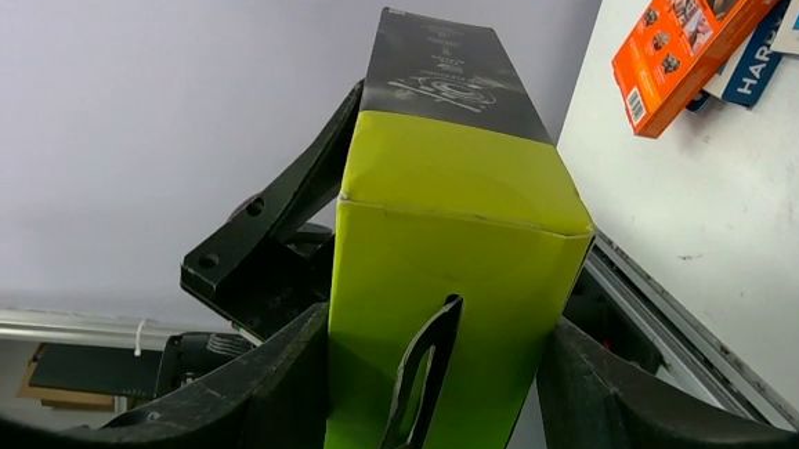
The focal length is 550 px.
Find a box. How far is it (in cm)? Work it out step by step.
Position in the image: (459, 202)
Edge pixels: (337, 243), (568, 289)
Apparent span = sqrt((568 - 337)^2 + (289 - 243)^2) = 236 px
True span: about 5.2 cm
Distance = focal length * true span / apparent span = 550 * 5.2 / 236 = 12.1 cm
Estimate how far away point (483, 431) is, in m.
0.14
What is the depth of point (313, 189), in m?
0.26
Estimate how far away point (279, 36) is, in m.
0.68
